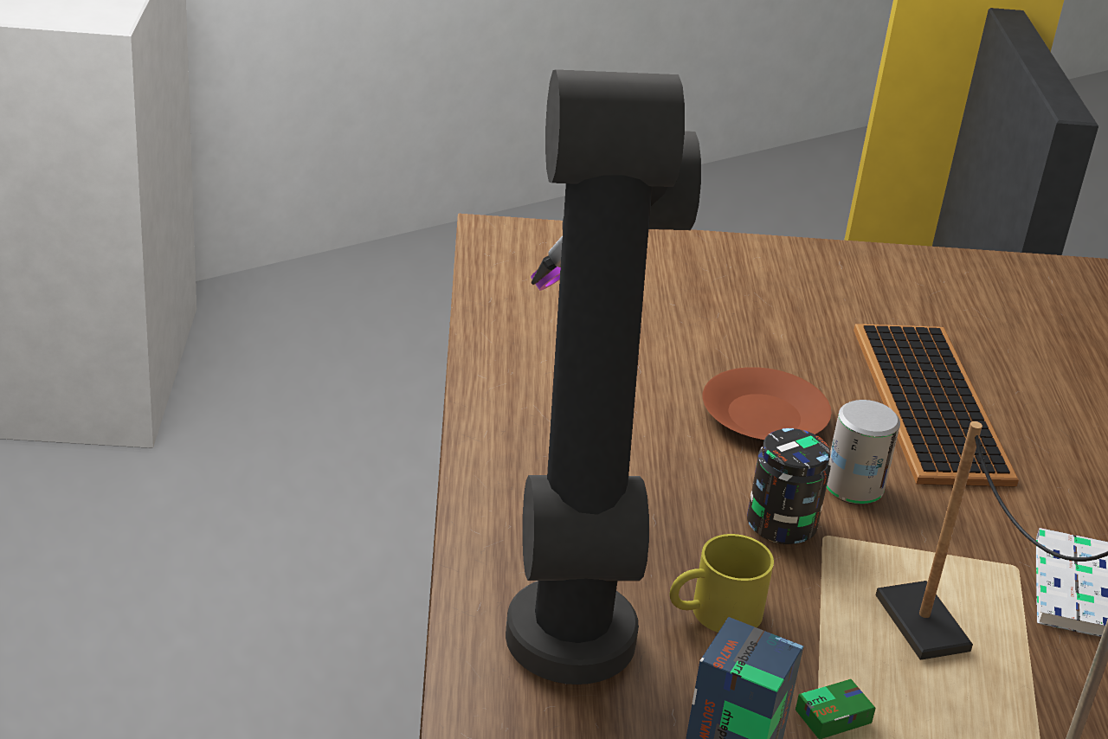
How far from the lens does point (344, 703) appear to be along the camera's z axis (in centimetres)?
300.7

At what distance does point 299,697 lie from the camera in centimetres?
300.8

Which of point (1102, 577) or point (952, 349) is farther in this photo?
point (952, 349)

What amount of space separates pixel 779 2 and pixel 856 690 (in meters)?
3.316

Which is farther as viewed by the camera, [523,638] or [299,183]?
[299,183]

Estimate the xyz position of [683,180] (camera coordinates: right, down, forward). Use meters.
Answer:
(0.134, -0.197, 1.769)

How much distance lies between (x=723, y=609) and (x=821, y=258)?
891mm

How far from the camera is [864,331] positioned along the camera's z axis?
2393 mm

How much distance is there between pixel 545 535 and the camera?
168.6 centimetres

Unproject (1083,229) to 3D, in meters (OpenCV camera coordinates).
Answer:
(1.489, -0.393, 4.789)

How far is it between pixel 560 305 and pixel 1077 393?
987 mm

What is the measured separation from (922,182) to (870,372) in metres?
1.366

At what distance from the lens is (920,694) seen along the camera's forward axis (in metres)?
1.806

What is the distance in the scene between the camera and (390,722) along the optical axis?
9.770 feet

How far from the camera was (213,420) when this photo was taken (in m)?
3.676

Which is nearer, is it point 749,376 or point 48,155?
point 749,376

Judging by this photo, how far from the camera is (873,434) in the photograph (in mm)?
2016
